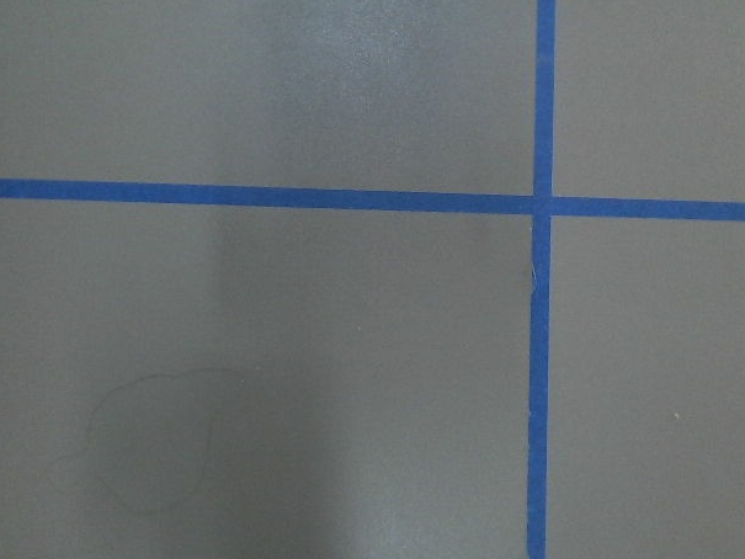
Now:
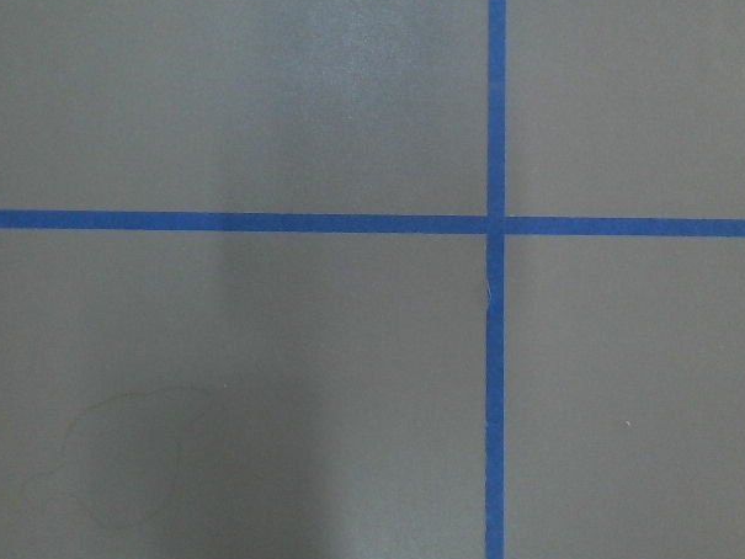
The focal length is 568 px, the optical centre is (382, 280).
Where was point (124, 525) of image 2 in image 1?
[153, 511]
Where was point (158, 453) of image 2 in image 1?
[188, 438]
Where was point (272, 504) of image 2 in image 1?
[306, 492]
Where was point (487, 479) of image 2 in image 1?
[528, 470]
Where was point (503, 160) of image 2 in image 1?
[550, 137]
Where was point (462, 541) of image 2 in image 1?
[502, 534]
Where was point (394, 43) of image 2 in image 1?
[438, 12]
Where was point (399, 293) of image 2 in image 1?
[440, 275]
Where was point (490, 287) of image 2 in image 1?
[535, 270]
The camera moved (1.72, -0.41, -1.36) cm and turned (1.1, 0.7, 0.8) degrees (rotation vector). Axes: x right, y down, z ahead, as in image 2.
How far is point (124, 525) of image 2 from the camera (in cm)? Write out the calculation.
Same point in image 1: (153, 511)
Lens distortion: small
Without the rotation = (153, 511) rotated by (-1.1, -0.7, -0.8) degrees = (146, 528)
Parallax in x = 146 - 124 = 22 px
Pixels from centre = 146 - 382 = -236 px
Depth = (focal length * move right - pixels from centre * move ahead) / parallax = (568 * 1.72 - (-236) * (-1.36)) / 22 = (976.96 - 320.96) / 22 = 656 / 22 = 29.8 cm
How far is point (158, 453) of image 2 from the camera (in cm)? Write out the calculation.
Same point in image 1: (188, 438)
Lens distortion: small
Without the rotation = (188, 438) rotated by (-1.1, -0.7, -0.8) degrees = (181, 453)
Parallax in x = 181 - 158 = 23 px
Pixels from centre = 181 - 382 = -201 px
Depth = (focal length * move right - pixels from centre * move ahead) / parallax = (568 * 1.72 - (-201) * (-1.36)) / 23 = (976.96 - 273.36) / 23 = 703.6 / 23 = 30.6 cm
